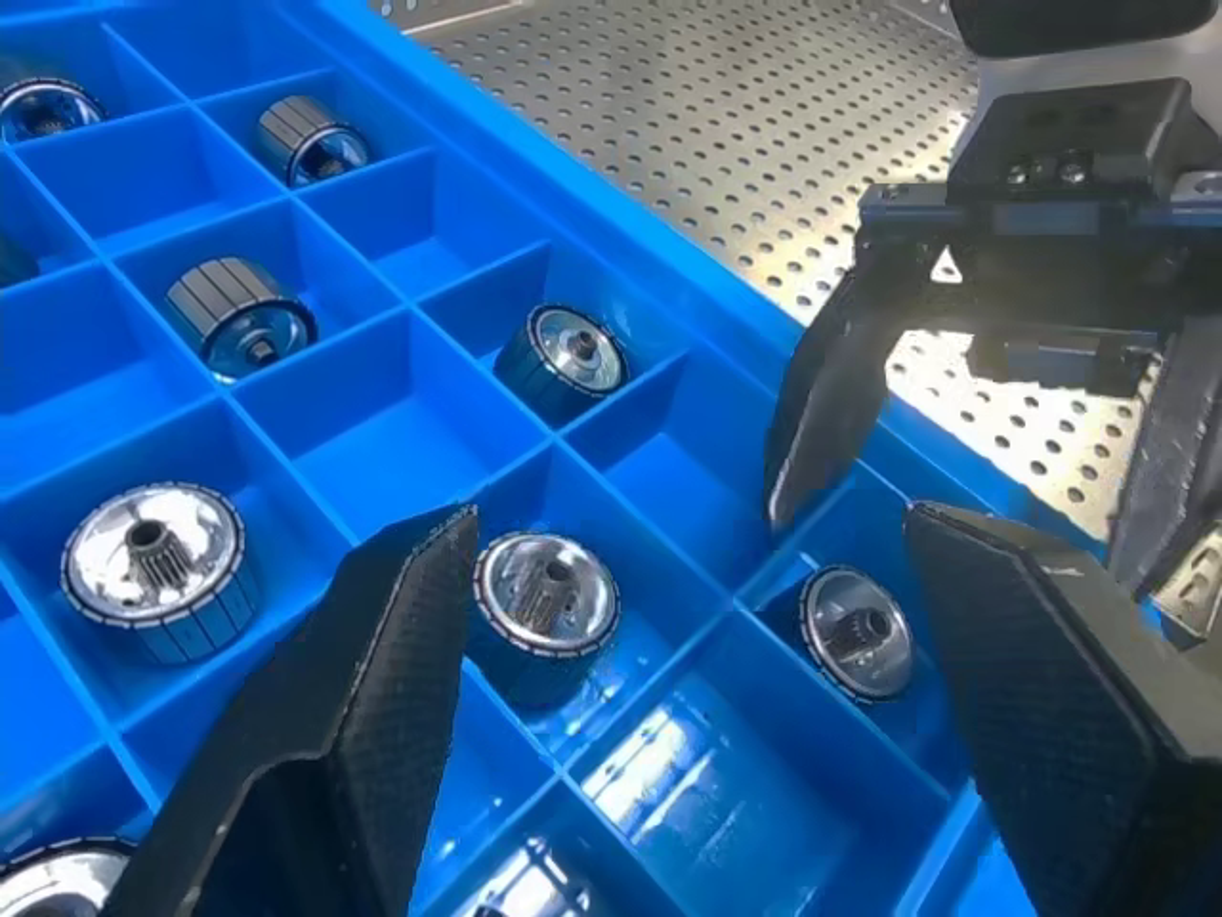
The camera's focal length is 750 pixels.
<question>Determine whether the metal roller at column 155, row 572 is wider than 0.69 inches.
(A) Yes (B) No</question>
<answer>A</answer>
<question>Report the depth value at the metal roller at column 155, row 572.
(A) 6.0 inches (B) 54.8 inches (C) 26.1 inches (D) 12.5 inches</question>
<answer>A</answer>
